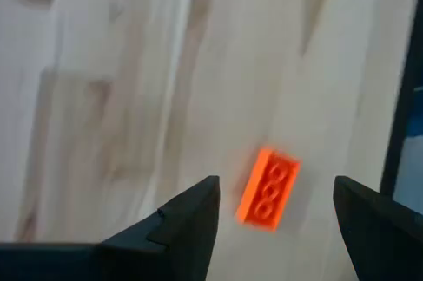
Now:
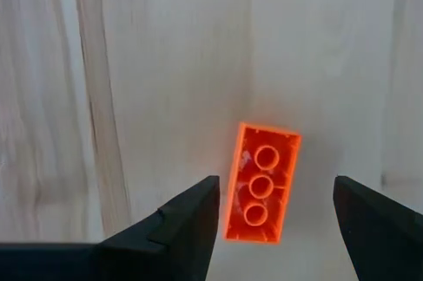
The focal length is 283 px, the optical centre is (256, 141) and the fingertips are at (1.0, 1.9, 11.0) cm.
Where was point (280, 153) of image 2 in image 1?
[285, 173]
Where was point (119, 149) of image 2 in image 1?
[180, 150]
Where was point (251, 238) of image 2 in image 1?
[259, 226]
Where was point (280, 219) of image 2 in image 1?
[277, 216]
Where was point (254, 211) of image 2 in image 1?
[261, 208]
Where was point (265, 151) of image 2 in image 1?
[276, 169]
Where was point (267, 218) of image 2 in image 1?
[269, 214]
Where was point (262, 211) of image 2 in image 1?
[266, 209]
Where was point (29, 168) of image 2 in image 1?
[117, 153]
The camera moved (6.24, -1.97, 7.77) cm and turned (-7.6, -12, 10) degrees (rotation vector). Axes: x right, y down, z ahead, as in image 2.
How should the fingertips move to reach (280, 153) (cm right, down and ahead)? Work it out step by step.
Match in image 1: (285, 173)
Lens distortion: small
With the camera's turn undone = (285, 173) rotated by (7.6, 12, -10) degrees = (349, 125)
Parallax in x = 349 - 280 = 69 px
Pixels from centre = 349 - 256 = 93 px
Depth = (focal length × move right - pixels from centre × move ahead) / parallax = (283 × 6.24 - 93 × 7.77) / 69 = (1765.92 - 722.61) / 69 = 1043.31 / 69 = 15.1 cm
Right of the camera = (x - centre x) × depth / focal length = (280 - 256) × 15.1 / 283 = 1.3 cm
Down from the camera = (y - centre y) × depth / focal length = (153 - 141) × 15.1 / 283 = 0.6 cm
Offset = (right, down, depth) - fingertips = (1.3, 0.6, 15.1) - (1.0, 1.9, 11.0) = (0.3, -1.3, 4.1) cm
Is that point where the fingertips would close? no
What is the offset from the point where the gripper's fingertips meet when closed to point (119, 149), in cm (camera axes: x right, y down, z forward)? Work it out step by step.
Match in image 1: (180, 150)
Lens distortion: small
With the camera's turn undone = (180, 150) rotated by (7.6, 12, -10) degrees = (240, 120)
Parallax in x = 240 - 119 = 121 px
Pixels from centre = 240 - 256 = -16 px
Depth = (focal length × move right - pixels from centre × move ahead) / parallax = (283 × 6.24 - (-16) × 7.77) / 121 = (1765.92 - (-124.32)) / 121 = 1890.24 / 121 = 15.6 cm
Right of the camera = (x - centre x) × depth / focal length = (119 - 256) × 15.6 / 283 = -7.6 cm
Down from the camera = (y - centre y) × depth / focal length = (149 - 141) × 15.6 / 283 = 0.4 cm
Offset = (right, down, depth) - fingertips = (-7.6, 0.4, 15.6) - (1.0, 1.9, 11.0) = (-8.6, -1.5, 4.6) cm
Is that point where the fingertips would close? no
